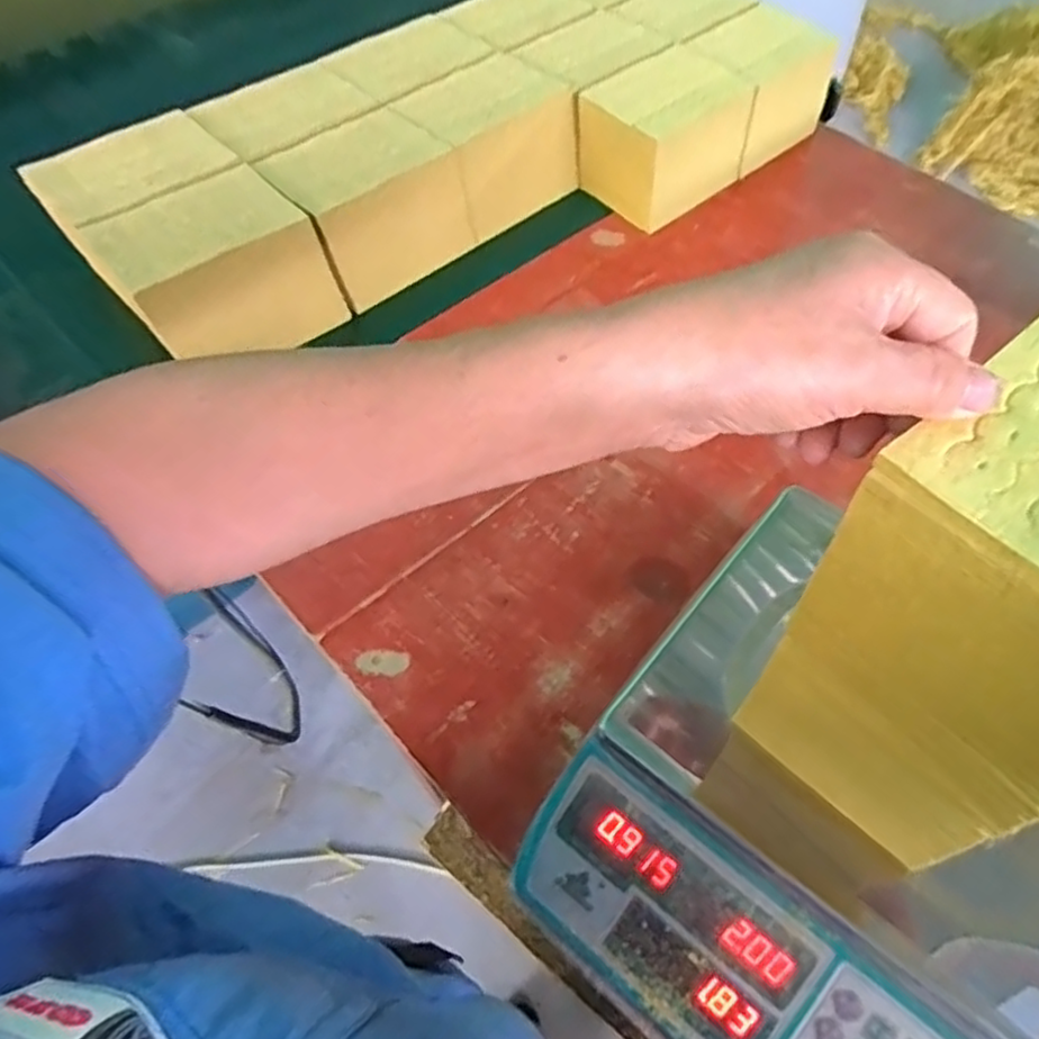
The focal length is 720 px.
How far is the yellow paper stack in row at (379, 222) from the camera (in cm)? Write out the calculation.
Opposite edges: (334, 128), (422, 278)
Actual span ≈ 18.0 cm
Span in pixels = sqrt((422 - 334)^2 + (278 - 128)^2) = 174 px
Depth = focal length * actual span / span in pixels = 720 * 18.0 / 174 = 74.5 cm
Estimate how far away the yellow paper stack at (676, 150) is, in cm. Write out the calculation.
Opposite edges: (666, 49), (665, 225)
Actual span ≈ 20.1 cm
Span in pixels = sqrt((666 - 665)^2 + (225 - 49)^2) = 176 px
Depth = focal length * actual span / span in pixels = 720 * 20.1 / 176 = 82.2 cm
